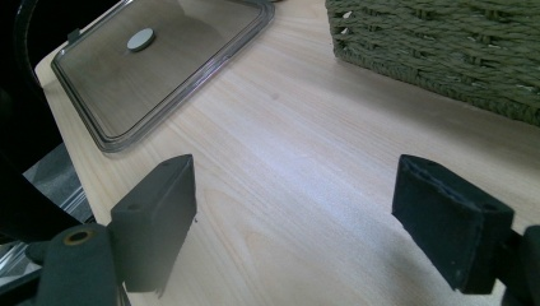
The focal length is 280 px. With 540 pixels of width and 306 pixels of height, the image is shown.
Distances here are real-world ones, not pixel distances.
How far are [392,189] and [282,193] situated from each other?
2.26 inches

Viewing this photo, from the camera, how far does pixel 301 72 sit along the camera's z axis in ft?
0.674

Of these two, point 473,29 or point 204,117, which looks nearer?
point 473,29

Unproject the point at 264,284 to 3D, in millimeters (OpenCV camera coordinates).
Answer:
(-2, 64, 132)

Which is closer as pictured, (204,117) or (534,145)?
(534,145)

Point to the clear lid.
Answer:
(159, 70)

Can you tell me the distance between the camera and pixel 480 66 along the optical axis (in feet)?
0.419

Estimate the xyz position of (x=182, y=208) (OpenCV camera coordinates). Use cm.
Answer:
(-2.7, 1.8, 8.7)

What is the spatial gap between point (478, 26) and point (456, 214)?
0.095 meters

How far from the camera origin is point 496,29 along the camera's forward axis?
11.4 cm

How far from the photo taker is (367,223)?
0.131 meters

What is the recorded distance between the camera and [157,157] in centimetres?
20.9

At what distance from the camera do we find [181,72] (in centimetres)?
26.0

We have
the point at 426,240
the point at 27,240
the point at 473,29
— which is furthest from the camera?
the point at 27,240

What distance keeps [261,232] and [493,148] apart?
120mm

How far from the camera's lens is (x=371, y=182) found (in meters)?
0.141

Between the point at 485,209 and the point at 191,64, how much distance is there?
0.828ft

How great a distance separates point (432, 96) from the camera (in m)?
0.156

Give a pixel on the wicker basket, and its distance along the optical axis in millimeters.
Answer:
(445,43), 132 millimeters
